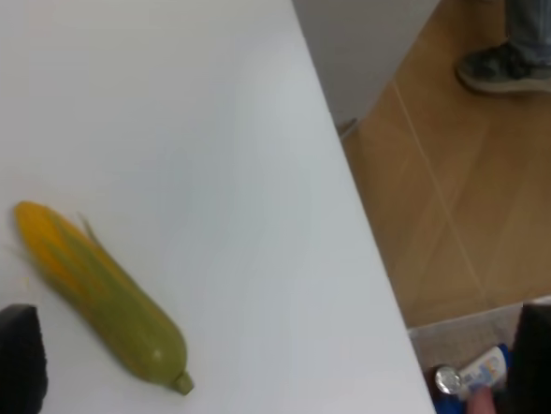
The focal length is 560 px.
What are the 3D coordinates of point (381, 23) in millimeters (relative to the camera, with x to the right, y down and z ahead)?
(185, -320, 996)

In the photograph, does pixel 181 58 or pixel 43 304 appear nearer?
pixel 43 304

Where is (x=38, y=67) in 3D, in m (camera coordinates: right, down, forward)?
(-0.222, -0.130, 0.531)

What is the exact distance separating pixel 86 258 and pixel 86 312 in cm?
4.1

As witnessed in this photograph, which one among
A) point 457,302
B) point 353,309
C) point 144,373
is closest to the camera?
point 144,373

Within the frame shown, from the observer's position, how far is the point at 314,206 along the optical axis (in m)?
0.529

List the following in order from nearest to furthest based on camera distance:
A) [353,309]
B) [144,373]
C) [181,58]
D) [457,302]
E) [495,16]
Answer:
[144,373] → [353,309] → [181,58] → [457,302] → [495,16]

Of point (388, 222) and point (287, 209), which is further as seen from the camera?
point (388, 222)

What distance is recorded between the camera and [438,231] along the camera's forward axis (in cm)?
139.9

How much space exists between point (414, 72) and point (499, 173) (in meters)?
0.354

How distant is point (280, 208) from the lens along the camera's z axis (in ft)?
1.713

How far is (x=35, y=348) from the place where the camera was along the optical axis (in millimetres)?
113

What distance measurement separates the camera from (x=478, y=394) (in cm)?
121.8

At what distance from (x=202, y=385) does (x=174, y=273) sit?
0.313 feet

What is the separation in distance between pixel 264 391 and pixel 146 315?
11.6 centimetres

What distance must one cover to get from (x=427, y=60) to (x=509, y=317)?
72.2 cm

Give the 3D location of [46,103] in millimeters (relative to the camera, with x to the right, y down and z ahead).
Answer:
(-211, -95, 520)

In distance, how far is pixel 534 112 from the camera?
5.219 ft

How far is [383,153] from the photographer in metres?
1.456

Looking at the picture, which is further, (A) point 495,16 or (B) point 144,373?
(A) point 495,16

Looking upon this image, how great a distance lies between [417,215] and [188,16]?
96.0 centimetres

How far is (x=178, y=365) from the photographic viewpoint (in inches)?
16.91

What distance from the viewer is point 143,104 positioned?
537 millimetres
